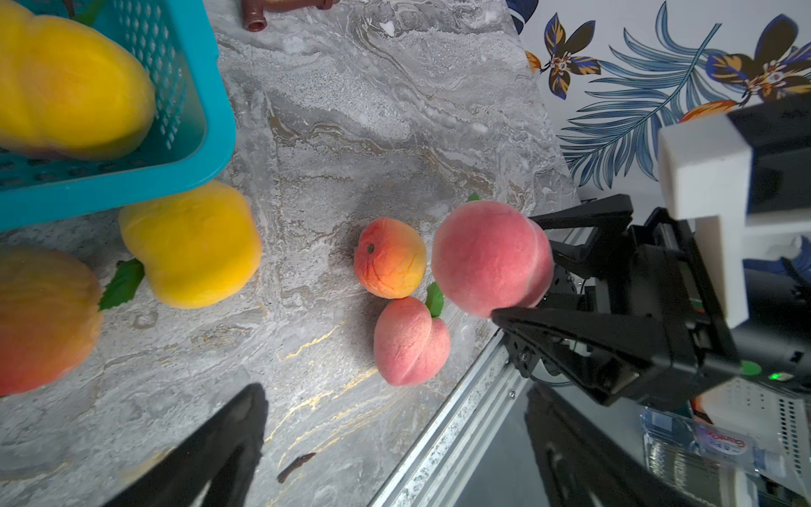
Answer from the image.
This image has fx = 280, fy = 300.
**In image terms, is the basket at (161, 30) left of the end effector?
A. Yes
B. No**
A

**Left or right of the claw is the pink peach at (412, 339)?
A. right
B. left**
A

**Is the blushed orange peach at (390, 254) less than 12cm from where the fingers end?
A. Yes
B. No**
B

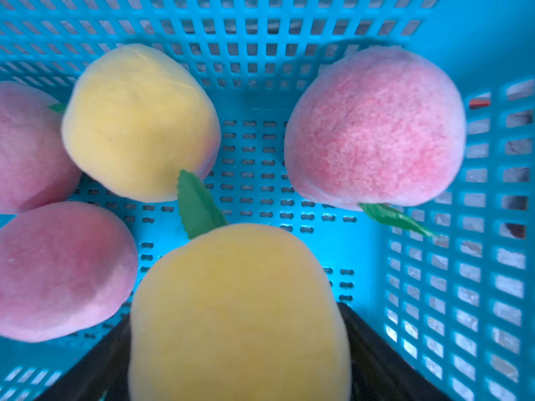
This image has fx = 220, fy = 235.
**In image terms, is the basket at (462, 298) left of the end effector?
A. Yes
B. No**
B

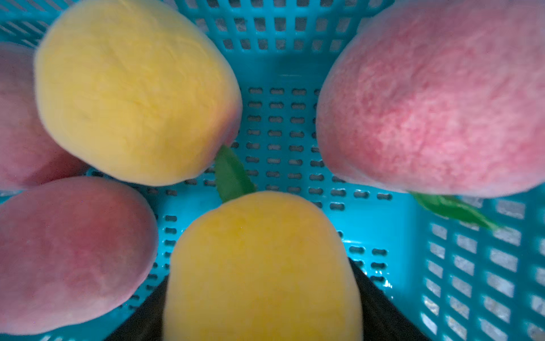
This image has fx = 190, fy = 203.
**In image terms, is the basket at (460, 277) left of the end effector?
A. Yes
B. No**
B

